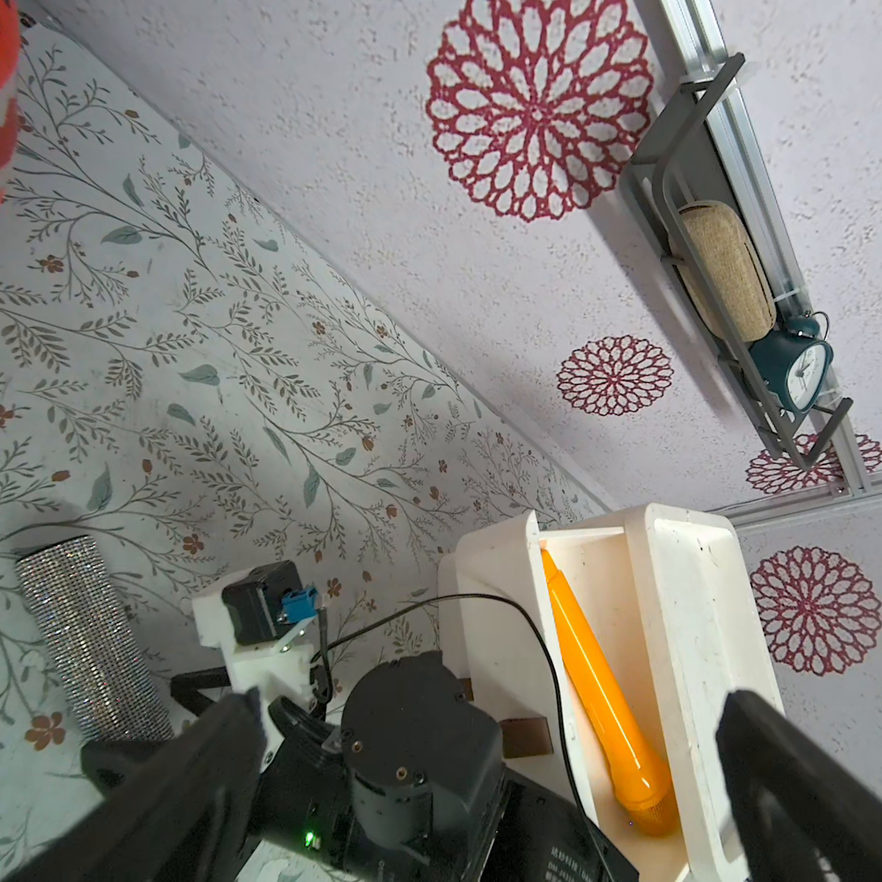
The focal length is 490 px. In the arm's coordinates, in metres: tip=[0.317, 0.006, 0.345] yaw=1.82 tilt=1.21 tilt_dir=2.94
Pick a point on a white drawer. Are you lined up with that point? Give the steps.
White drawer: at (495, 581)
Spot straight below the gripper: (59, 735)
Offset right in the picture ≈ 0.191 m
Offset up in the picture ≈ 0.093 m
Picture right, in the arm's axes = (cos(yaw), sin(yaw)) = (cos(1.82), sin(1.82)) = (-0.247, 0.969)
Picture up, in the arm's axes = (-sin(yaw), cos(yaw)) = (-0.969, -0.247)
Move = offset right × picture right + offset up × picture up = 0.191 × (-0.247, 0.969) + 0.093 × (-0.969, -0.247) = (-0.137, 0.162) m
New position = tip + move = (0.317, 0.006) + (-0.137, 0.162) = (0.180, 0.168) m
Length of the move = √((-0.137)² + 0.162²) = 0.212 m
Lined up (within 0.02 m)? 0.212 ≥ 0.02, so no
